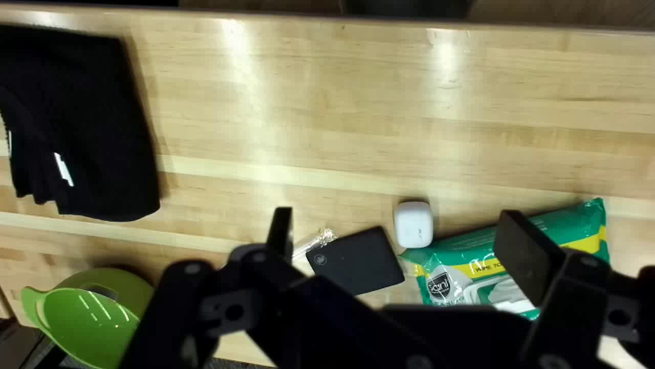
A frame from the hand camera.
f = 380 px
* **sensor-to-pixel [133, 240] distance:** 59 cm
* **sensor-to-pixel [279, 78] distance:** 43 cm
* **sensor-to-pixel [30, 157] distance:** 51 cm
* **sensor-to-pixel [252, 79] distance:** 44 cm
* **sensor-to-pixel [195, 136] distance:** 48 cm
